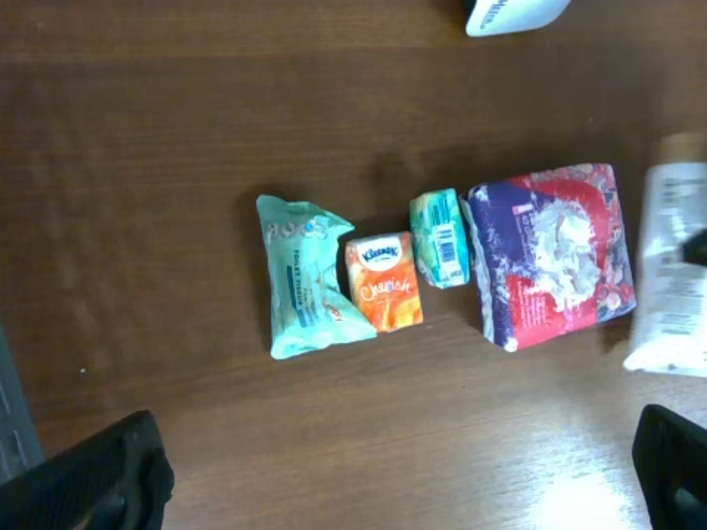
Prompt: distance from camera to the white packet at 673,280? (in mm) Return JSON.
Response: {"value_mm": 391}

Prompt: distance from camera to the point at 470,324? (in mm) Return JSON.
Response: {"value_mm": 417}

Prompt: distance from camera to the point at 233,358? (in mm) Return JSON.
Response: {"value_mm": 396}

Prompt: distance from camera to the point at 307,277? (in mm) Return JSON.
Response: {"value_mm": 354}

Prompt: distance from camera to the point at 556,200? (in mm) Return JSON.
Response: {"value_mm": 360}

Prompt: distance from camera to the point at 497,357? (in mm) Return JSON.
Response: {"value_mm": 420}

